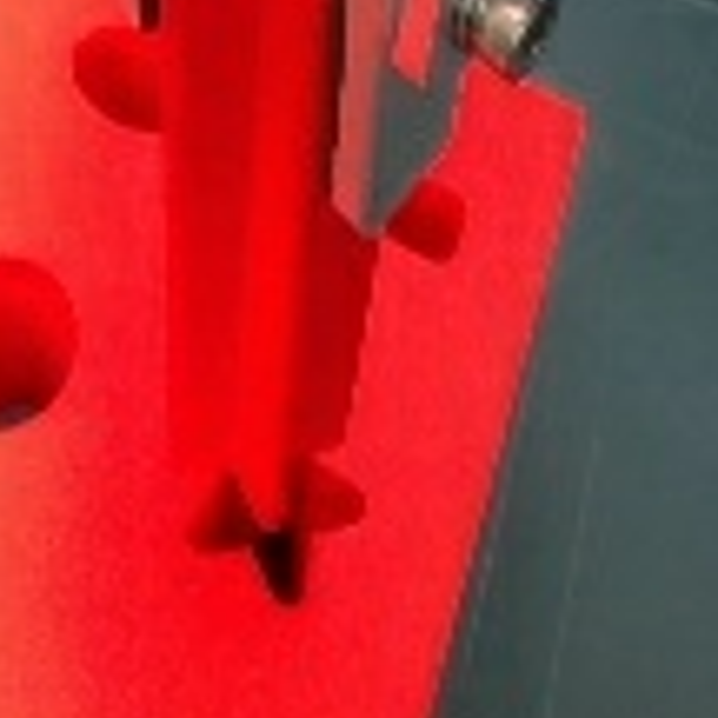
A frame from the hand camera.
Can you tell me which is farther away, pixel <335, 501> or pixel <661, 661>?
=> pixel <661, 661>
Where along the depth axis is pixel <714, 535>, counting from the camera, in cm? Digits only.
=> 29.1
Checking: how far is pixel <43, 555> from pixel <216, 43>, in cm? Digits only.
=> 10.7
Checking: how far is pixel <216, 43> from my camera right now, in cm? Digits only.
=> 12.8
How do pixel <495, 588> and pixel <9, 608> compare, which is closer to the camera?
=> pixel <9, 608>
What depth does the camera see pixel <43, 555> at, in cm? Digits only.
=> 20.4
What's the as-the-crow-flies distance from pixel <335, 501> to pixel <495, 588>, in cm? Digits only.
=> 6.4
